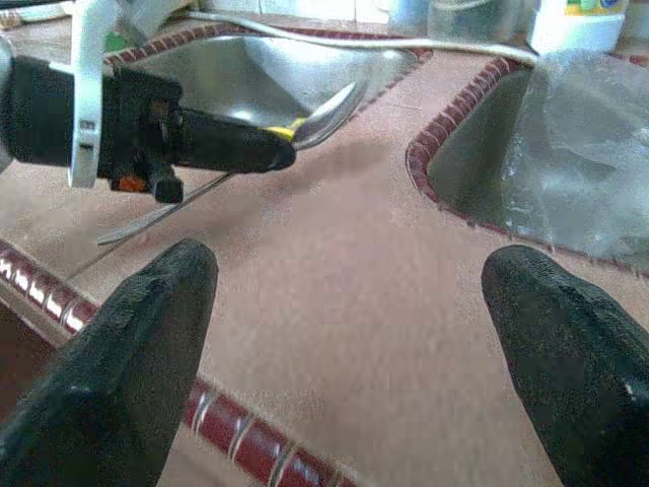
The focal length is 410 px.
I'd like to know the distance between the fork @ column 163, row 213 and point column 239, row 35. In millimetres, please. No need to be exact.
Approximately 501 millimetres.

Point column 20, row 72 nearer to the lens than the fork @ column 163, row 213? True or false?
True.

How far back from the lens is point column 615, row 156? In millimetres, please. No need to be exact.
Approximately 404 millimetres.

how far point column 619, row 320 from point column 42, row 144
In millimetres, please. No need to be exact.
Approximately 219 millimetres.

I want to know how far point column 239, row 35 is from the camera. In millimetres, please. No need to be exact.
Approximately 653 millimetres.

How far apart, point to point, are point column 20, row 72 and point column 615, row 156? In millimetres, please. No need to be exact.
Approximately 478 millimetres.

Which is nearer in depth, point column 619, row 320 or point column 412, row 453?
Point column 619, row 320.

